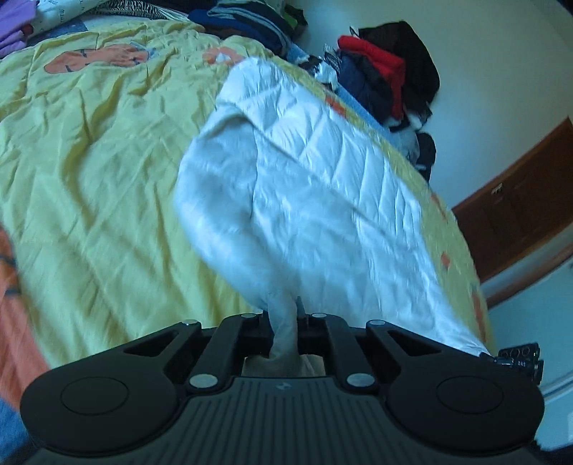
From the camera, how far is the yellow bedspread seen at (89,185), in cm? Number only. 17.3
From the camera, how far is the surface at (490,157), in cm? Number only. 173.6
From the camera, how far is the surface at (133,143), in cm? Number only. 22.0
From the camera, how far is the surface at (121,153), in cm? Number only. 20.6
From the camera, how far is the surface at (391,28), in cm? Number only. 139.5
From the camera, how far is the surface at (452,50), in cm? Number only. 152.6
